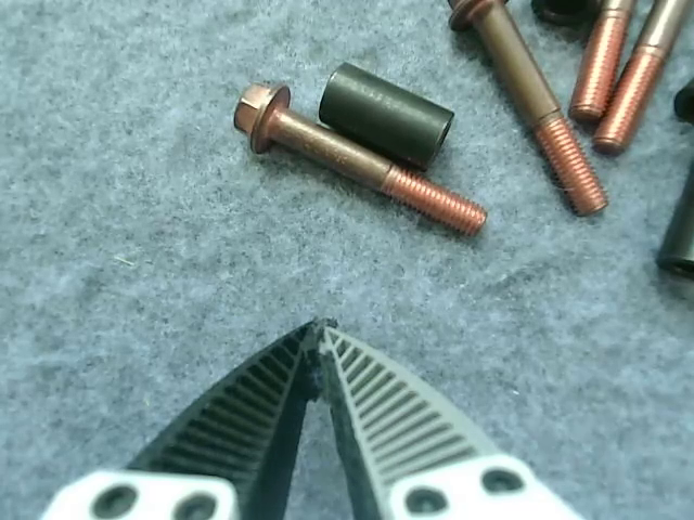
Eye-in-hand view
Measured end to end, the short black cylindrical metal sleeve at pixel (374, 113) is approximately 0.035 meters.
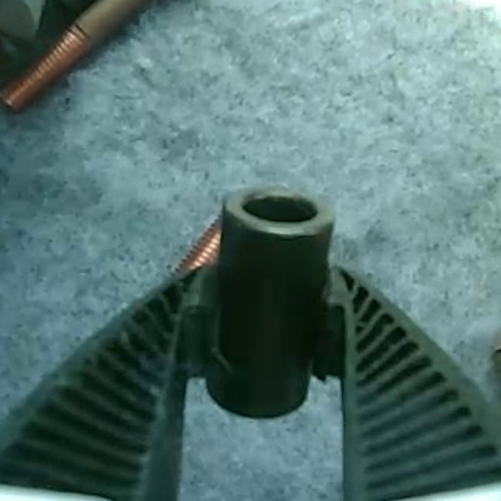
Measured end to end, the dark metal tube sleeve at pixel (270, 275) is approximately 0.039 meters.
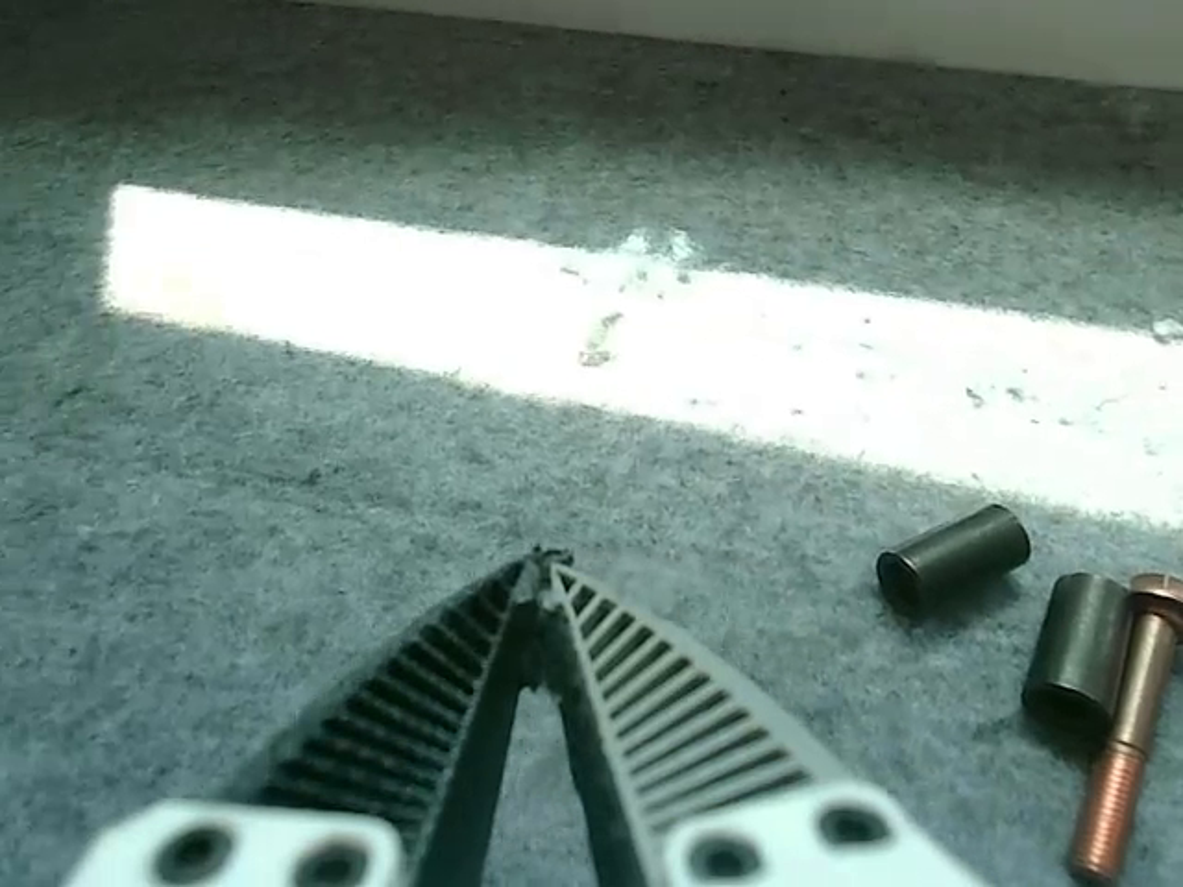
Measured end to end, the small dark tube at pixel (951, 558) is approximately 0.038 meters.
